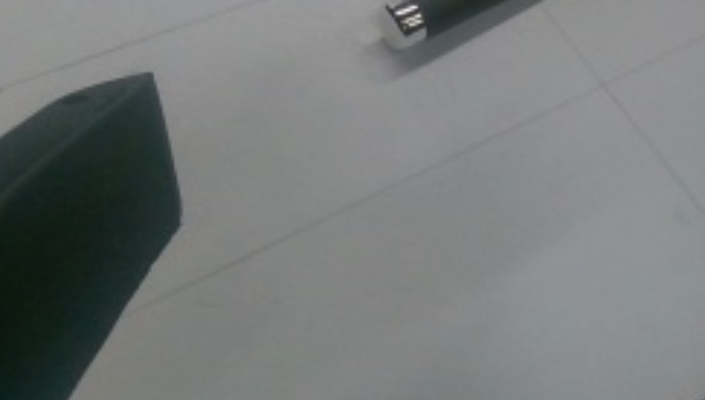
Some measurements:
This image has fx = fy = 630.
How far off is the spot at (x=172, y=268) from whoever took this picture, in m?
0.205
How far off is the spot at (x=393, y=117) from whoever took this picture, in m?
0.225
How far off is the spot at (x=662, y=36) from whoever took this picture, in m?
0.239
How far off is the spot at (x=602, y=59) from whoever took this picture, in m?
0.235
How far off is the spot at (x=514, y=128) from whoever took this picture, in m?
0.223
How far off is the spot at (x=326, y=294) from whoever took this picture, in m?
0.200
